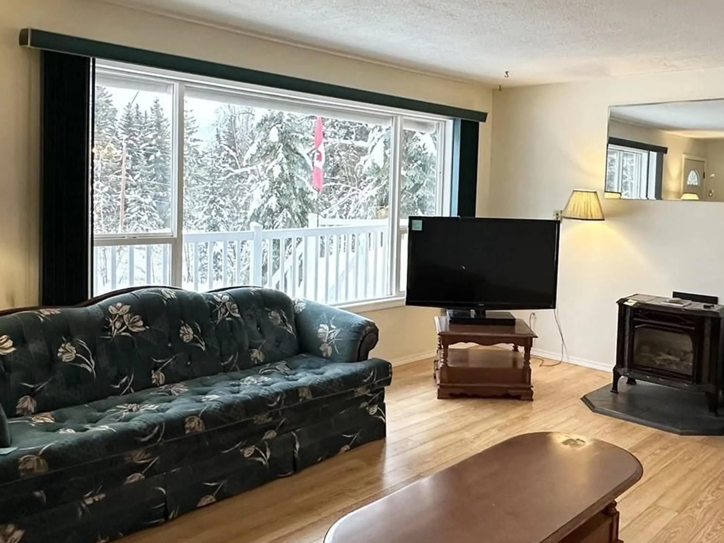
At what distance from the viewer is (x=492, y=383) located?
4.51 metres

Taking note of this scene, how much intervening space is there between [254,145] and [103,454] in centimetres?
228

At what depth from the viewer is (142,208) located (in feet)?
12.6

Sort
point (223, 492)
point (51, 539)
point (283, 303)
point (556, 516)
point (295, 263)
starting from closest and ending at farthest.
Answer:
point (556, 516), point (51, 539), point (223, 492), point (283, 303), point (295, 263)

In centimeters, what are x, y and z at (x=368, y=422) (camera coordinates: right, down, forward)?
(5, 83, 365)

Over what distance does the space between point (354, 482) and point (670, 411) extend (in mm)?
2271

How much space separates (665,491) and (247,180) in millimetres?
3035

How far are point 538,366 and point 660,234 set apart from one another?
1.46m

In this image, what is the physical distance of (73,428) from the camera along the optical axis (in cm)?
278

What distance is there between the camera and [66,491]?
2.60 meters

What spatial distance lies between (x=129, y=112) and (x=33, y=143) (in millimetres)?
553

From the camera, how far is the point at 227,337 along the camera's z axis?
3650mm

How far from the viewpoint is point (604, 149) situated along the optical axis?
5.01 meters

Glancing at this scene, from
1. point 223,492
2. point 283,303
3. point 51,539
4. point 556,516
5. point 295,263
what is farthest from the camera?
point 295,263

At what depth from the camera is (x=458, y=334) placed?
14.8 feet

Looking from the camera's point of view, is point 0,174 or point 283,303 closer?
point 0,174

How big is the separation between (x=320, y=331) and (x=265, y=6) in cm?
182

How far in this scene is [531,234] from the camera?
464 centimetres

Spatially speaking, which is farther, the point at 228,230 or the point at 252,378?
the point at 228,230

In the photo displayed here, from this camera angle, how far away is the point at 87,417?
9.61ft

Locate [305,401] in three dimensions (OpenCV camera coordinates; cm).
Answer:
(-27, 63, 328)

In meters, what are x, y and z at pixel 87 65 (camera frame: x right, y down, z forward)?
(-1.38, -1.05, 3.37)

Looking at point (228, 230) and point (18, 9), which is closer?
point (18, 9)
